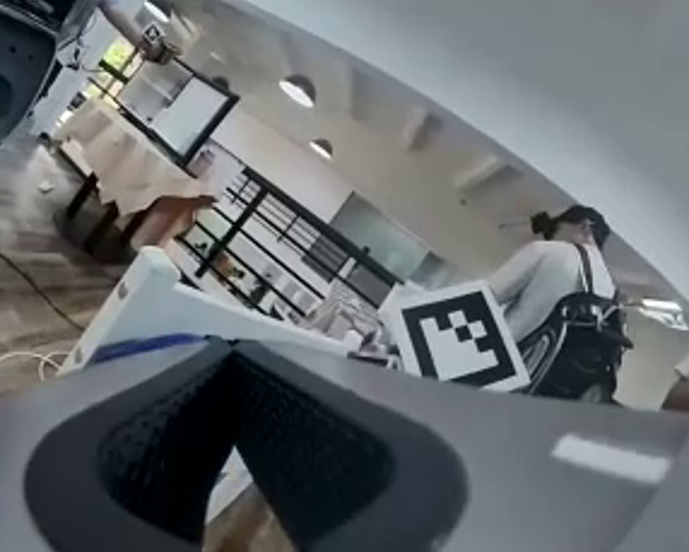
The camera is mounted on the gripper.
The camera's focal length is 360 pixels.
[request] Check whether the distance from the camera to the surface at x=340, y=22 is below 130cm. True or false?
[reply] false
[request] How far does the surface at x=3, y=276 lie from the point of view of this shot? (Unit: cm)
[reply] 106cm
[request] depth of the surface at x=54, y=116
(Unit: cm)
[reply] 235cm
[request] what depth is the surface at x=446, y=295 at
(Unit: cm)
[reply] 23cm
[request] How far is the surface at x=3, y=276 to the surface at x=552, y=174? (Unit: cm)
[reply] 322cm
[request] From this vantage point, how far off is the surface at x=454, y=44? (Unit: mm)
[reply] 2415mm
